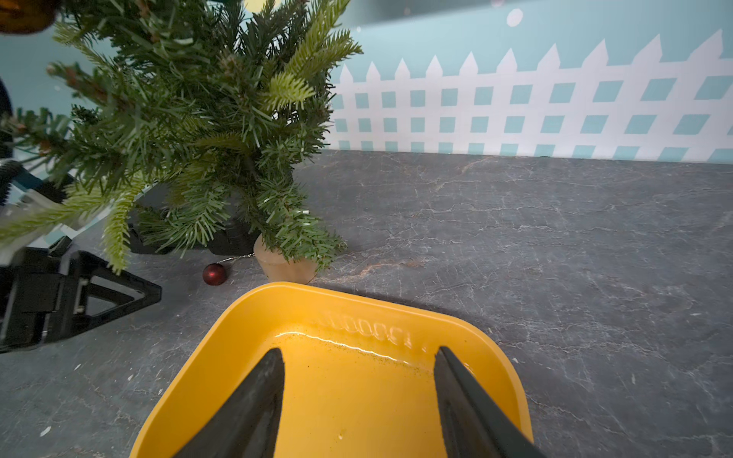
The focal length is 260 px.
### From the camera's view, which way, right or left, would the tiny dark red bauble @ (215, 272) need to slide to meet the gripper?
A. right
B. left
A

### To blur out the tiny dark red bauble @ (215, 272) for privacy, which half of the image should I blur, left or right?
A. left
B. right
A

